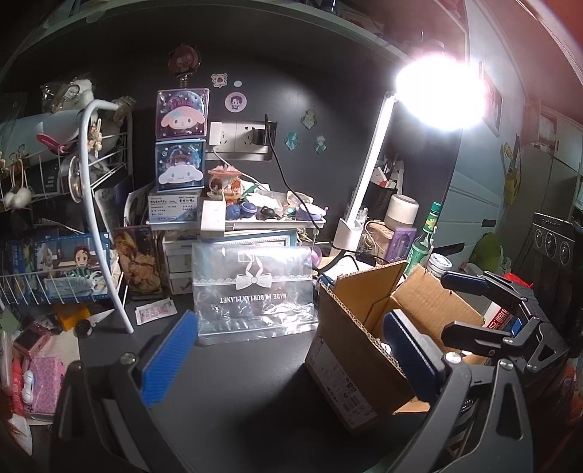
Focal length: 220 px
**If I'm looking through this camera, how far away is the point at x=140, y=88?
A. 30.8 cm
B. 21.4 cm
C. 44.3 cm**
A. 30.8 cm

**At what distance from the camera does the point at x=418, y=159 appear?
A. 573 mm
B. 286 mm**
A. 573 mm

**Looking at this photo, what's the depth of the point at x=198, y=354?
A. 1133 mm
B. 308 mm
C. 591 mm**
B. 308 mm

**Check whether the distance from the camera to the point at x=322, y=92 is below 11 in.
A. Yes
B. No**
B. No

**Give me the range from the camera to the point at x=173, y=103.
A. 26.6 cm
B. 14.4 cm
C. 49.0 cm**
A. 26.6 cm

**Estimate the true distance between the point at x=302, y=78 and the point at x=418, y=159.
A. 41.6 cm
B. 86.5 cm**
A. 41.6 cm

